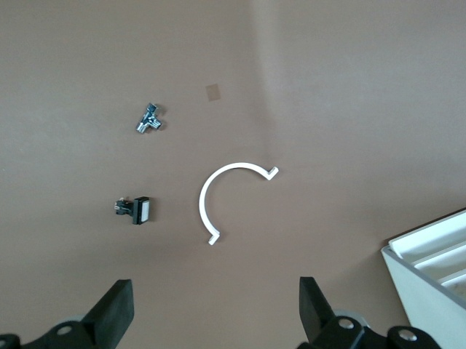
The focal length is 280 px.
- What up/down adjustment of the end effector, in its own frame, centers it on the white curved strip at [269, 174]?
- up: 0.034 meters
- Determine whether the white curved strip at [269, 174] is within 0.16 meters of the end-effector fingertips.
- nope
